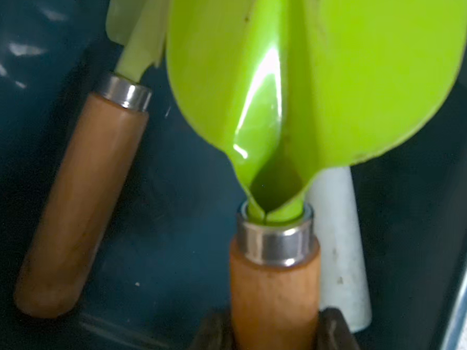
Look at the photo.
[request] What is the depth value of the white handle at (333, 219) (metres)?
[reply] That's 0.133m.
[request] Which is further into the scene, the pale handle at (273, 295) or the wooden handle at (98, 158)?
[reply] The wooden handle is the farther one.
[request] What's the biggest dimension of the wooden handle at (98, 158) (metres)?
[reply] Looks like 0.082m.
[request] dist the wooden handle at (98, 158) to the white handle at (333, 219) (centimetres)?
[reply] Approximately 9.0cm.
